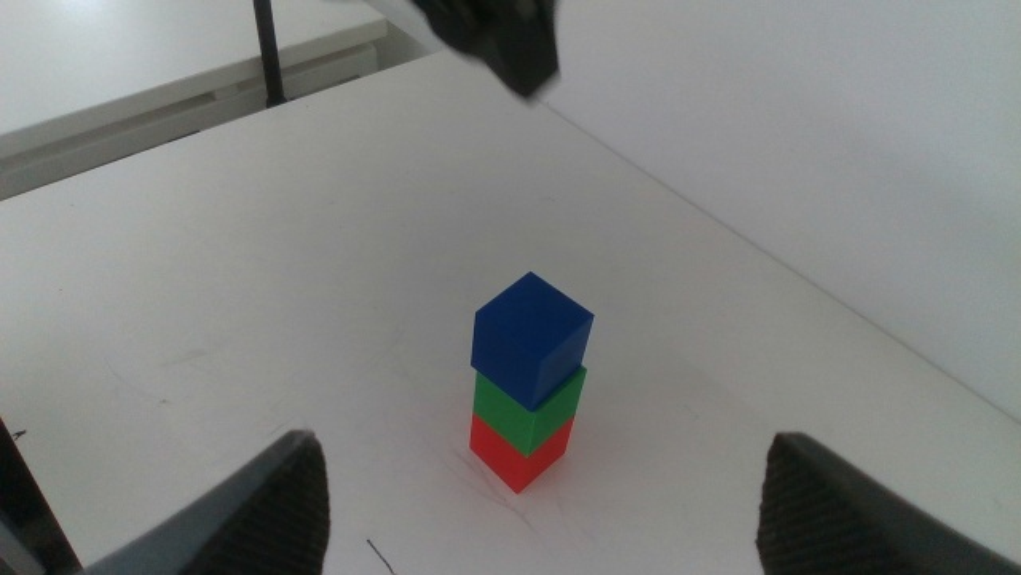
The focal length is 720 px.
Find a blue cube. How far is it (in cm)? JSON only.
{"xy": [533, 326], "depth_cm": 39.8}
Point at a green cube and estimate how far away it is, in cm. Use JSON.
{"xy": [522, 425], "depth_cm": 43.7}
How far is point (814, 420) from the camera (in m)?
0.563
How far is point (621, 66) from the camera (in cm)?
73.2
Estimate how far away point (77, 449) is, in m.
0.496
